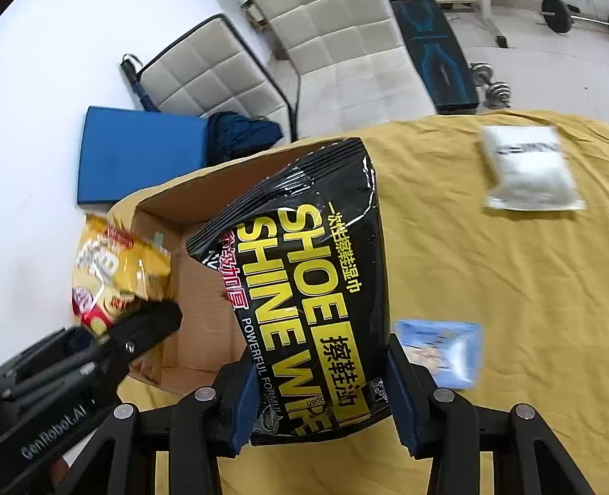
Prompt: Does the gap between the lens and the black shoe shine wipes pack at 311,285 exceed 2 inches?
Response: yes

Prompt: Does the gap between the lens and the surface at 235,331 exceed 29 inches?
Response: no

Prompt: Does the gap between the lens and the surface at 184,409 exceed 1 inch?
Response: yes

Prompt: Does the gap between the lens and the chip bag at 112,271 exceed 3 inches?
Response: yes

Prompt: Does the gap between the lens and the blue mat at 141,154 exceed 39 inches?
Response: no

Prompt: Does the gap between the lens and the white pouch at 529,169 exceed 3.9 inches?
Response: yes

